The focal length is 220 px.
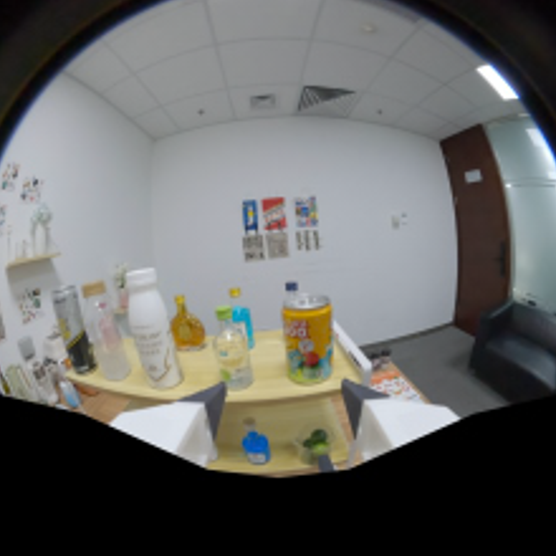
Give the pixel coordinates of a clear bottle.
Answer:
(107,339)

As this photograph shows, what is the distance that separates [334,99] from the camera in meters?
1.500

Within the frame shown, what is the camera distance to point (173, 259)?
197.6 cm

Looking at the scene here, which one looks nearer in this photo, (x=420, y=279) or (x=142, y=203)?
(x=142, y=203)

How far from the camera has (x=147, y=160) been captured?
1.734m

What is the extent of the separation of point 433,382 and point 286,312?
200.0 centimetres

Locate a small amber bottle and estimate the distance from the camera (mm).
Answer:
(188, 327), 331 mm

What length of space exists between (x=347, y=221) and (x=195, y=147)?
1.699m

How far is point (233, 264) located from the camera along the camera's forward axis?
202.2 cm

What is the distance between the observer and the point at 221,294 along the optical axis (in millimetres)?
2054

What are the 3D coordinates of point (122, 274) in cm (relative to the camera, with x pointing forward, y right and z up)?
(124.4, -106.7, 2.8)

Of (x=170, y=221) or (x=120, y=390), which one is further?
(x=170, y=221)

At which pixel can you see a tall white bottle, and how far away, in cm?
(150, 329), 21.3 cm

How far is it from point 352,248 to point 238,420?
196.8cm

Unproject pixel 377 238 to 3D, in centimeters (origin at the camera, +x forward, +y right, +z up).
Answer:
(207.2, 101.8, 40.1)

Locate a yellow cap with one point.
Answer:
[236,294]

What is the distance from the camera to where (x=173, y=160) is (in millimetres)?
1838

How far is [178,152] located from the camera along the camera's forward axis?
6.001 feet

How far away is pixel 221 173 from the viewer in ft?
6.218

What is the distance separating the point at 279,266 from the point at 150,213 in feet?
4.624

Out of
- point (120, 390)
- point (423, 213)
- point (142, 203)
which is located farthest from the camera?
point (423, 213)

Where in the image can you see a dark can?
(72,329)

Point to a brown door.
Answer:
(481, 223)
